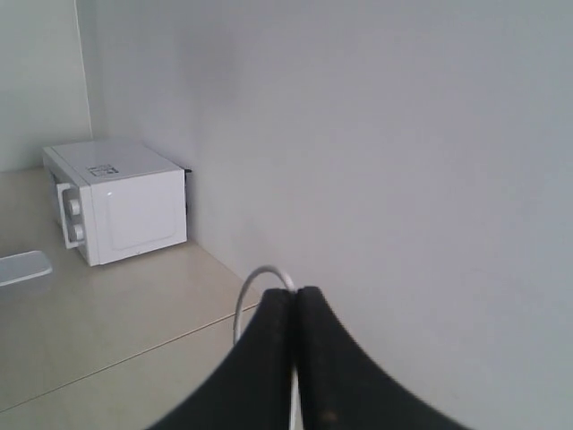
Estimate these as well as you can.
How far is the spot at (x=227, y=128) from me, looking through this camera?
The camera is 109.3 cm from the spot at (x=227, y=128).
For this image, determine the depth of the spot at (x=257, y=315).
I'd say 9.9 cm.
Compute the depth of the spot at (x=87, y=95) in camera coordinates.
It's roughly 195.6 cm from the lens.
